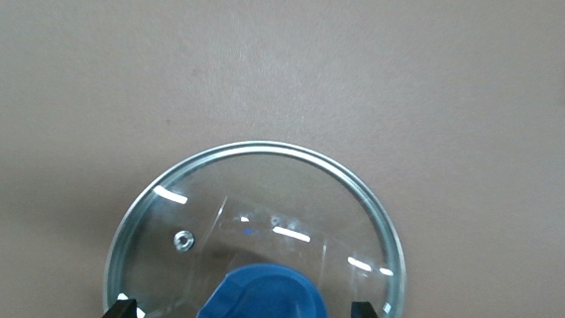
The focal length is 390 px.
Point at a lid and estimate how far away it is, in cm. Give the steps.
Position in the image: (245, 206)
Edges: (106, 270), (403, 270)
Apparent size = 403 − 106 = 297 px
Actual size ≈ 17.4 cm
Distance = focal length × actual size / apparent size = 390 × 17.4 / 297 = 22.8 cm
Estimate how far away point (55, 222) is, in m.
0.212
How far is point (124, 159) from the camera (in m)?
0.215
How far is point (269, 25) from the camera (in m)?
0.219
